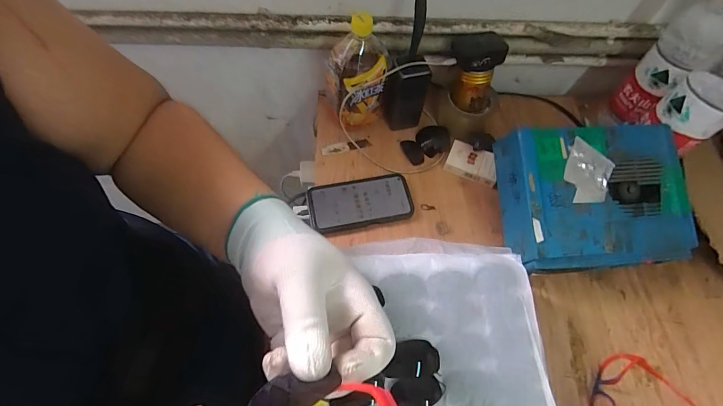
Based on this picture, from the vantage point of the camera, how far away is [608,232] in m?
0.500

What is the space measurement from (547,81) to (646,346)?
49.9 centimetres

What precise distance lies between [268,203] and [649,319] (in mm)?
582

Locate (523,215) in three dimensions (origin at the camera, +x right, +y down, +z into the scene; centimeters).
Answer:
(22.2, 1.7, 51.0)

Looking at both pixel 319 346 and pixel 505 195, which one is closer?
pixel 319 346

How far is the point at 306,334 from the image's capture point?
20.1 centimetres

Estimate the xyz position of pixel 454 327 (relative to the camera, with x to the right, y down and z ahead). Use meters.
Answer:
(0.102, 0.138, 0.412)

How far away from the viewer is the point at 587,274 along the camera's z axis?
1.865 ft

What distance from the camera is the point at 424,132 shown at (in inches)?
27.13

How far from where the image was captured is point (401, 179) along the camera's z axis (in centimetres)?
63.3

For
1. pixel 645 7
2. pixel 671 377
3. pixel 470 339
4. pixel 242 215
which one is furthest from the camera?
pixel 645 7

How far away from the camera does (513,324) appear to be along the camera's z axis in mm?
411

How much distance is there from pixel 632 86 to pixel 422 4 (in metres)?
0.394

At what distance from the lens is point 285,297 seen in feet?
0.705

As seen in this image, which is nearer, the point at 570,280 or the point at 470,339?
the point at 470,339

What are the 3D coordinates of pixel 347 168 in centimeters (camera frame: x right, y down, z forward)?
(-2.5, -6.0, 65.1)

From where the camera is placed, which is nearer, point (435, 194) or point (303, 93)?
point (435, 194)

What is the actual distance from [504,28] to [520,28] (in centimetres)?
2.8

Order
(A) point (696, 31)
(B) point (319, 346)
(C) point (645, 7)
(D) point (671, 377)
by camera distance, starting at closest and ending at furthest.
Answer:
1. (B) point (319, 346)
2. (D) point (671, 377)
3. (A) point (696, 31)
4. (C) point (645, 7)

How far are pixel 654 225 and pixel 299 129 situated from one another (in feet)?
2.182

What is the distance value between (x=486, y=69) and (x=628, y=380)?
0.489m

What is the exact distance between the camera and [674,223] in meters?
0.508

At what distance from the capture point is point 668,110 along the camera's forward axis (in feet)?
1.852
